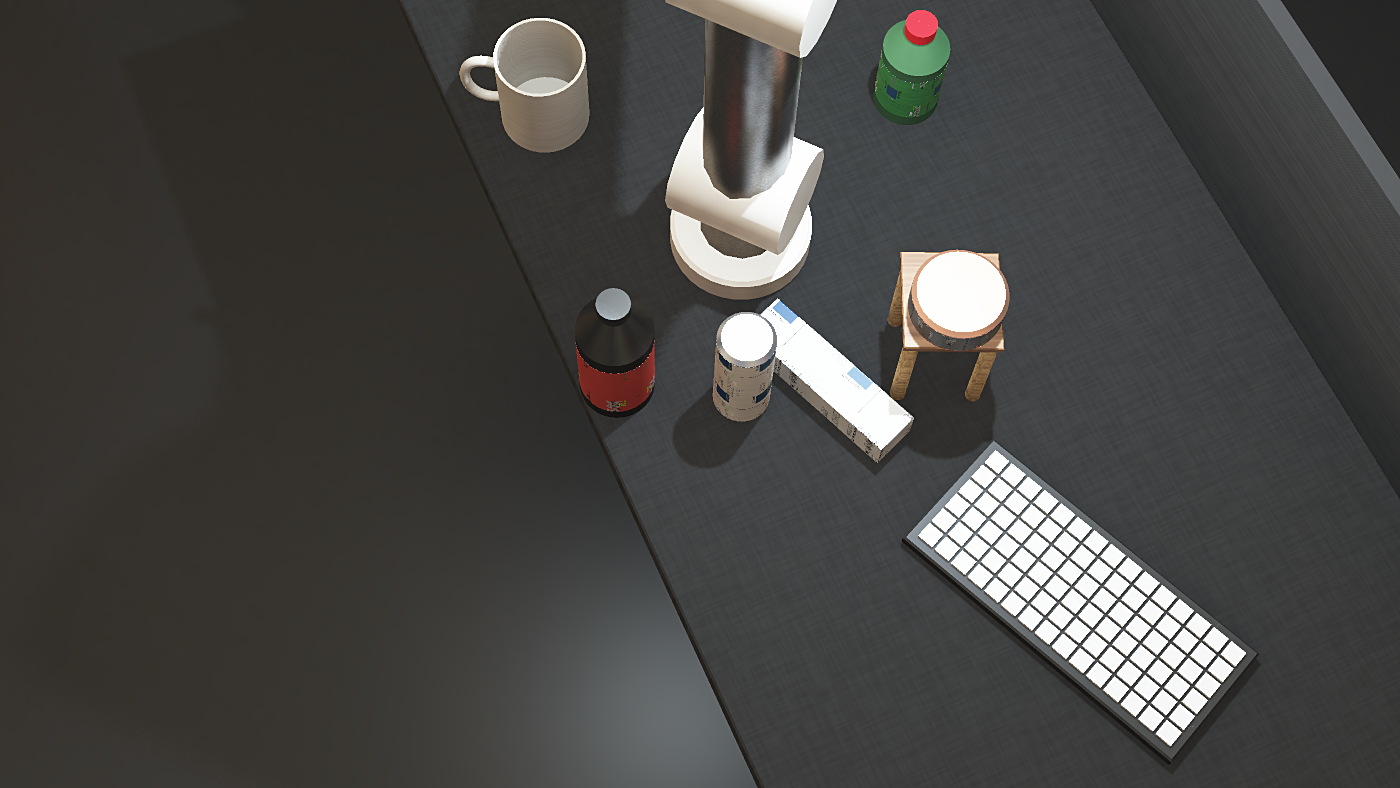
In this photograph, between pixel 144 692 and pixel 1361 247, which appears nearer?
pixel 1361 247

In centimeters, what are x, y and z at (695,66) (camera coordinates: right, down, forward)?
(-0.5, -32.9, 192.3)

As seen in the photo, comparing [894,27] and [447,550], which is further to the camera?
[447,550]

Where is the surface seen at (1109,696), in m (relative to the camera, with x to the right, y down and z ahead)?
(0.356, 0.263, 1.666)

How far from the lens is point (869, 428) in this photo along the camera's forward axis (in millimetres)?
1737

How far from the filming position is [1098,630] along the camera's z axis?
1686 mm

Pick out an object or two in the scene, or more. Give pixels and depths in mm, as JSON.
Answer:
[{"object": "bottle", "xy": [615, 354], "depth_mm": 1657}]

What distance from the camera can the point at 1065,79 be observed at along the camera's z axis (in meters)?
1.925

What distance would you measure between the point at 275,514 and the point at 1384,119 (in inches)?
63.86

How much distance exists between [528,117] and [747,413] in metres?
0.356

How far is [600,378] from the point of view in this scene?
169.4 centimetres

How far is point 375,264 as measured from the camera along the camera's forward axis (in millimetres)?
2583

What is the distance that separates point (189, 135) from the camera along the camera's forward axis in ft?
8.710

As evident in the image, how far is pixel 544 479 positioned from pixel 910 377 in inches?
31.19

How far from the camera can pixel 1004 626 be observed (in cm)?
169.9

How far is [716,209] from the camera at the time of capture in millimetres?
1709

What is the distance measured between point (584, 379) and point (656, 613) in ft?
2.416

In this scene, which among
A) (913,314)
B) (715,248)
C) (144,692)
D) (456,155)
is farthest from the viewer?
(456,155)
